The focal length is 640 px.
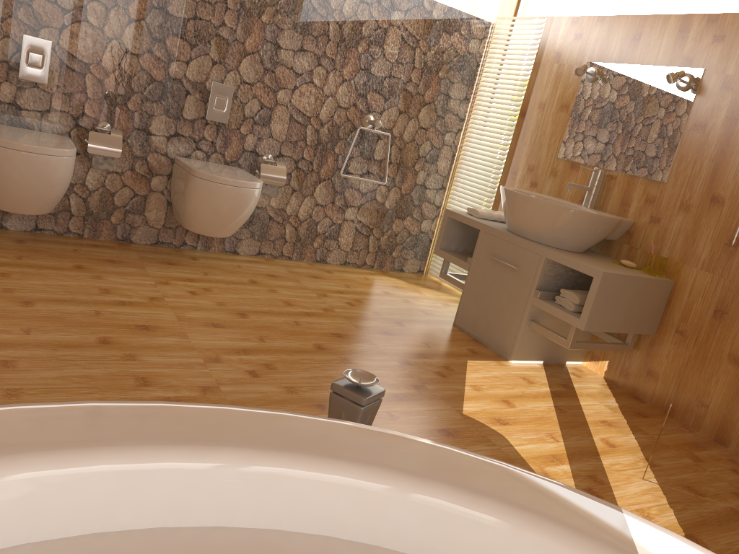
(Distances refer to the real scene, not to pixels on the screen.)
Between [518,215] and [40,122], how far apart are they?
2.34m

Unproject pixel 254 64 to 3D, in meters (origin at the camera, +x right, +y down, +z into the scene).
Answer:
(-0.62, -1.15, 3.45)

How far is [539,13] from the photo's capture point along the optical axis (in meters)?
3.98

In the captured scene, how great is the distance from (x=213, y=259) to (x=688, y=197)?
2415mm

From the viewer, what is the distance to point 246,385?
7.01 feet

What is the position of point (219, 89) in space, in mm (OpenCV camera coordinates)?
(-798, -997, 3395)

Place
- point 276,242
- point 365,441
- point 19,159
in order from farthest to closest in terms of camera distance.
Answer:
point 276,242
point 19,159
point 365,441

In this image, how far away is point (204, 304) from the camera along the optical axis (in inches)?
110

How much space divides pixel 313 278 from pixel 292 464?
325 centimetres

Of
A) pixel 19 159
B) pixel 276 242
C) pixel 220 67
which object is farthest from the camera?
pixel 276 242

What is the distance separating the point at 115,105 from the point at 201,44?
538mm

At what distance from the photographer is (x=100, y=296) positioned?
2.60 m

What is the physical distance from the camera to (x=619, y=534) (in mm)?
461

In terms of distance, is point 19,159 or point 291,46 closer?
point 19,159

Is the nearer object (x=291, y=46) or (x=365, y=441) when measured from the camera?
(x=365, y=441)

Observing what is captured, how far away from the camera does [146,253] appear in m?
3.35

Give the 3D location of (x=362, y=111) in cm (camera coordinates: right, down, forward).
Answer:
(-4, -100, 385)

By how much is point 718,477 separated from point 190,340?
1.87 m

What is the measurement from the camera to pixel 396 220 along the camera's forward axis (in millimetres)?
4222

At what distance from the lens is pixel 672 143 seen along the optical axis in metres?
2.97

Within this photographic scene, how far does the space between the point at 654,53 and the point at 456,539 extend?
3.22 metres

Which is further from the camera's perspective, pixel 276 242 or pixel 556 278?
pixel 276 242

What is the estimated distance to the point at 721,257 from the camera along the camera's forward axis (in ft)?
8.99
